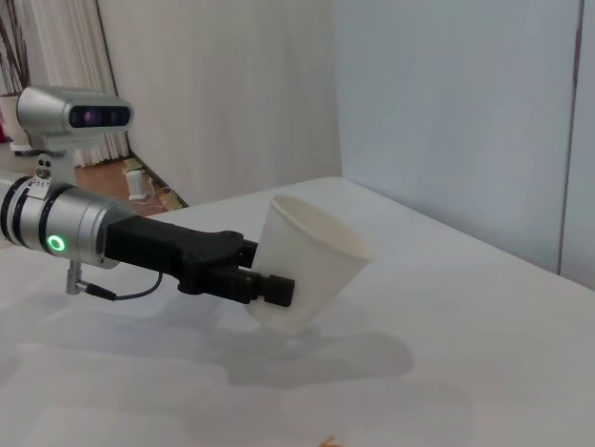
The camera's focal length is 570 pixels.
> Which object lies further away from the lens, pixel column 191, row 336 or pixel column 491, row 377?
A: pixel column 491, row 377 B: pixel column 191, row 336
B: pixel column 191, row 336
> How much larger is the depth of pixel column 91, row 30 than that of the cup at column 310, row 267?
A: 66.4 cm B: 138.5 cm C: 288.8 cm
C: 288.8 cm
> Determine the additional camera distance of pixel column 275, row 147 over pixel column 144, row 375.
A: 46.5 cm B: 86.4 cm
B: 86.4 cm
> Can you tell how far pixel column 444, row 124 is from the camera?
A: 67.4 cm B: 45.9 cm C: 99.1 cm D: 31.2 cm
A: 67.4 cm
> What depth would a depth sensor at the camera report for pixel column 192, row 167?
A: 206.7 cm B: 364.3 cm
A: 206.7 cm
